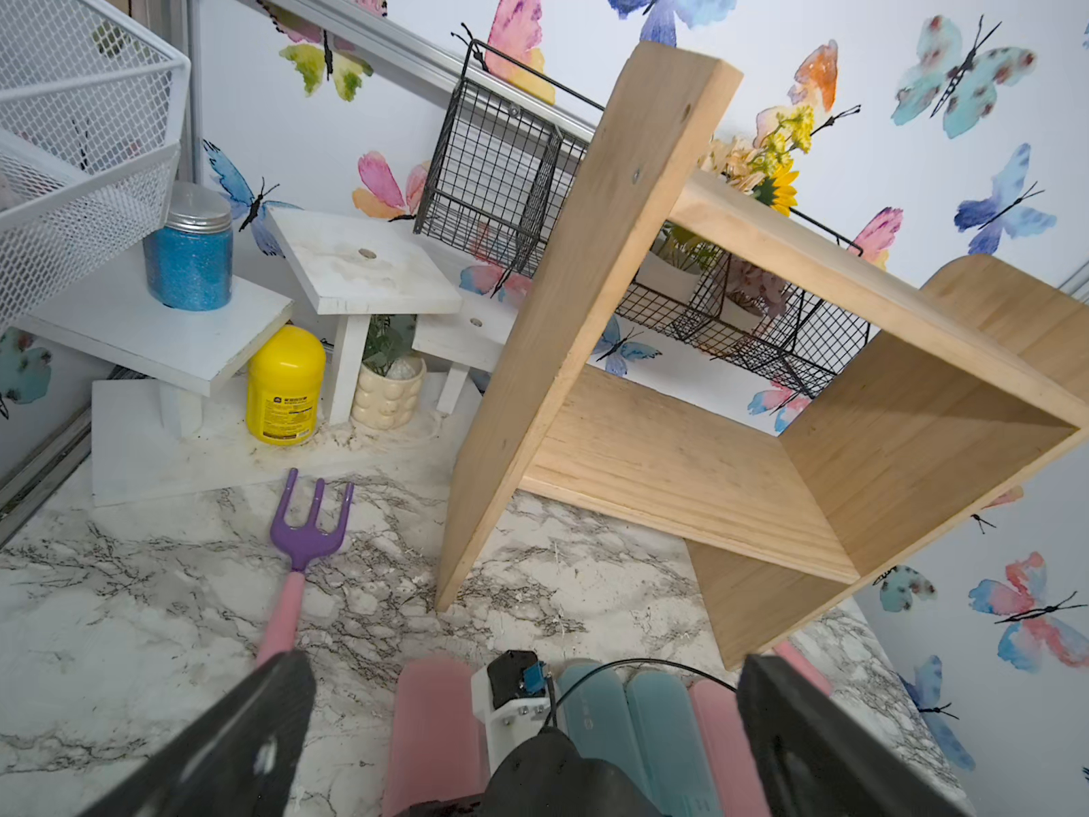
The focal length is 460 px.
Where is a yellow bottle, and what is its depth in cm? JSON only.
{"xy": [284, 372], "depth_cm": 46.4}
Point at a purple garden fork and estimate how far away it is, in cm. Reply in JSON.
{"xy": [303, 542], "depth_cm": 46.9}
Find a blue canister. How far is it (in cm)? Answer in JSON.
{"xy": [189, 248], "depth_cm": 37.8}
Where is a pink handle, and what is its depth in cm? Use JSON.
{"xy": [280, 631], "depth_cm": 39.3}
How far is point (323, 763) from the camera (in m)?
0.36
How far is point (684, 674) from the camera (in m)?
0.55
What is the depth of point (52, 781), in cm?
30.1
